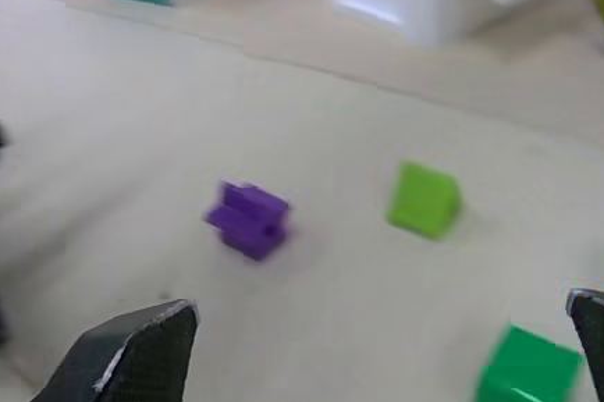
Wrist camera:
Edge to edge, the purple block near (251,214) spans four centimetres.
